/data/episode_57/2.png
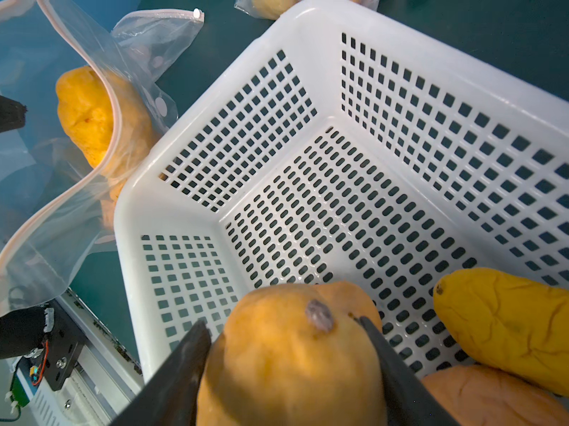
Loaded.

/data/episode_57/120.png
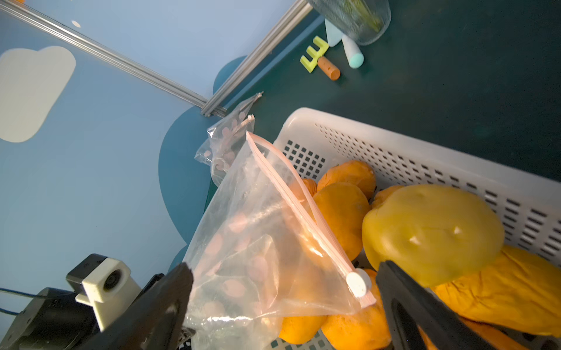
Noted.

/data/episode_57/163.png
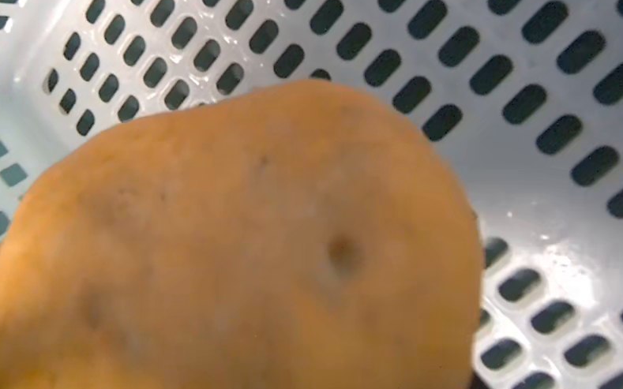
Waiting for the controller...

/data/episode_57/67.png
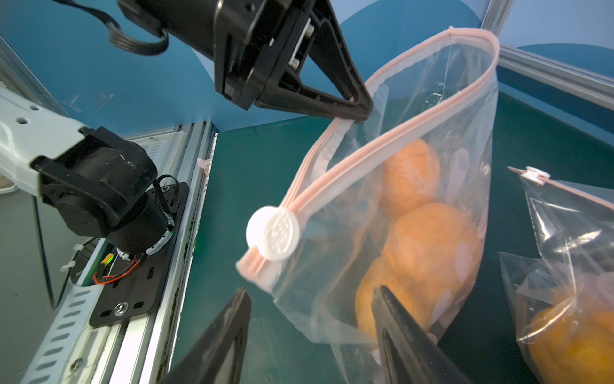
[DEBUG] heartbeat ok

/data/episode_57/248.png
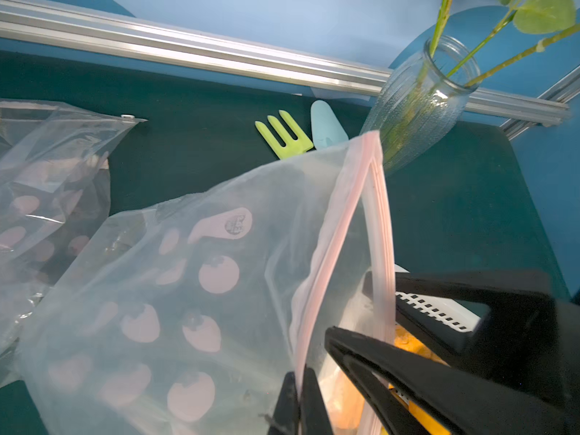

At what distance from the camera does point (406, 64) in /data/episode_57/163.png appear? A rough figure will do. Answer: 14 centimeters.
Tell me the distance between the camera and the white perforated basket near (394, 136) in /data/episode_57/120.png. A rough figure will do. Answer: 17 centimeters.
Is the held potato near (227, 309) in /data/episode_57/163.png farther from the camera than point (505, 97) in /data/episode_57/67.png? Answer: Nope.
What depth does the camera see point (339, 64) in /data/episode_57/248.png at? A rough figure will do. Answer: 41 centimeters.
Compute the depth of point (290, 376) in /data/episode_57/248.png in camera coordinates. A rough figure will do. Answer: 8 centimeters.
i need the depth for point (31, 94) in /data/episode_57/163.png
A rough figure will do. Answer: 17 centimeters.
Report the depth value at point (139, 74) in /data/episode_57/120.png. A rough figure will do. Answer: 74 centimeters.
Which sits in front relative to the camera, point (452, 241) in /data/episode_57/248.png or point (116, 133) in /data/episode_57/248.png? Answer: Point (116, 133) in /data/episode_57/248.png.
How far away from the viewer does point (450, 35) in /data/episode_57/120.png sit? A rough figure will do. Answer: 26 centimeters.
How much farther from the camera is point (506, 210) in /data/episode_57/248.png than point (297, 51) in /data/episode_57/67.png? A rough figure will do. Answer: 36 centimeters.
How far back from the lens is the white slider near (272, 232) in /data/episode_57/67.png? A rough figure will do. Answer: 9 centimeters.
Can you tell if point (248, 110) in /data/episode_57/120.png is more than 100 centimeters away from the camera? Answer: Nope.
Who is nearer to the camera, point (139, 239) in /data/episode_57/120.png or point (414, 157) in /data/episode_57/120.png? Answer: Point (414, 157) in /data/episode_57/120.png.
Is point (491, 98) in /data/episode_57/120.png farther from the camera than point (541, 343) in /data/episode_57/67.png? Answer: Yep.
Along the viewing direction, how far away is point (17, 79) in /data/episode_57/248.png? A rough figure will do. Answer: 34 centimeters.
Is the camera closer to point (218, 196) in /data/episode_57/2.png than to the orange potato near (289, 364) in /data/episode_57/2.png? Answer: Nope.
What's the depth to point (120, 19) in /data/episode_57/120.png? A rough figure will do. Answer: 58 centimeters.
